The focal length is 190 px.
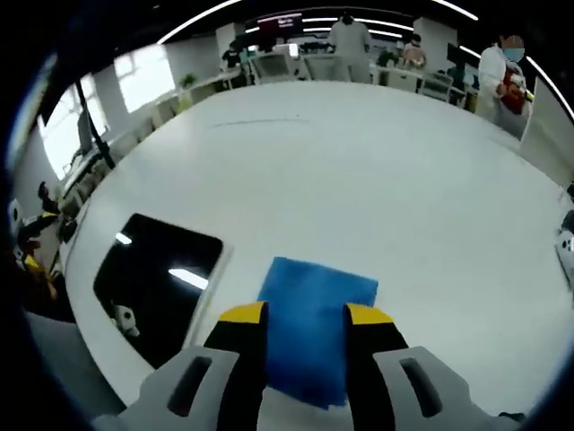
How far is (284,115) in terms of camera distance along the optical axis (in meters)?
0.417

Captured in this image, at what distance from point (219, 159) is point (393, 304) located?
333 millimetres

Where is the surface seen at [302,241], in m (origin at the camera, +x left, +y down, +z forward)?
(-0.004, 0.021, 0.180)

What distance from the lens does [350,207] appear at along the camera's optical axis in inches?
7.98

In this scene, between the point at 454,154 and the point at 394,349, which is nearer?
the point at 394,349

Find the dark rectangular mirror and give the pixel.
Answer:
(161, 283)

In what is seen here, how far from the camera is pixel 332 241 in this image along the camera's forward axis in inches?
7.00

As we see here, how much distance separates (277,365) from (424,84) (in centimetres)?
305.9

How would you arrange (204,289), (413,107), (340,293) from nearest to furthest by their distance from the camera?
(340,293) < (204,289) < (413,107)

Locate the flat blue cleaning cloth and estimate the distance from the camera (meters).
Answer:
[316,314], 0.120 meters

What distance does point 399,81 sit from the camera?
175.4 centimetres

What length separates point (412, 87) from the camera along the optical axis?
1.730 m

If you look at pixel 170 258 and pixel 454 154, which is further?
pixel 454 154

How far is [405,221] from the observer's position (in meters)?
0.183

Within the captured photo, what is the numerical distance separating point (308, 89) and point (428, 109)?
46.9cm

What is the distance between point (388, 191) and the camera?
0.702ft

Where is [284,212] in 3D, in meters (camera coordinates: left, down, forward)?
(0.015, -0.009, 0.207)

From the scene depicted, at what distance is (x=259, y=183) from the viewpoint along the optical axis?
245 millimetres

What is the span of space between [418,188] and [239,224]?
0.753ft

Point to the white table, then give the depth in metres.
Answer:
[359, 180], 0.232 metres
